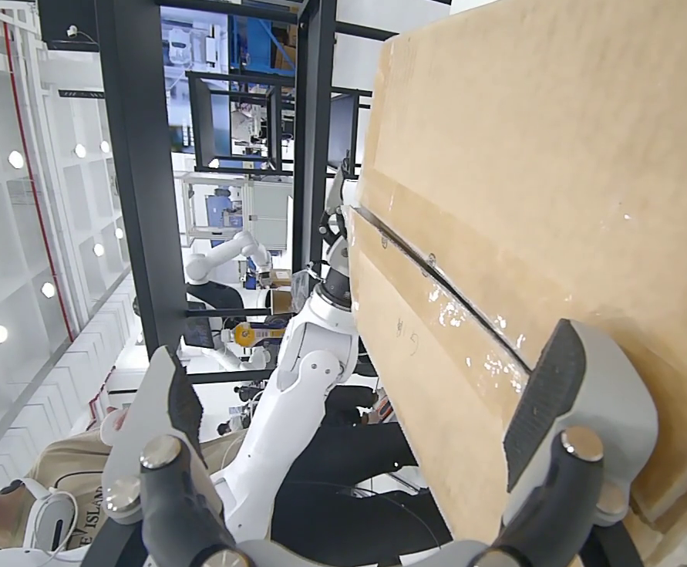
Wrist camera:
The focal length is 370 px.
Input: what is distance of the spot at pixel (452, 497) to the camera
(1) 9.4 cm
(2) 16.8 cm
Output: (2) 16.8 cm
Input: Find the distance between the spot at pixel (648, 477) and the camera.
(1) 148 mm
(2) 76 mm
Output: (2) 76 mm
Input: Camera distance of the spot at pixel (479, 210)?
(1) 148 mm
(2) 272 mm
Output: (1) 148 mm
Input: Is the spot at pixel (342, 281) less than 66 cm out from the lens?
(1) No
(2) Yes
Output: (2) Yes
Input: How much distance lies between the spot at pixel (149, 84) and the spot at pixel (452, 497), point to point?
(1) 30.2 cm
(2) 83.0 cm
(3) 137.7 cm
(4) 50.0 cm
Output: (2) 83.0 cm
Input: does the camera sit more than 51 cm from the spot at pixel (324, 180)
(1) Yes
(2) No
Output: (1) Yes
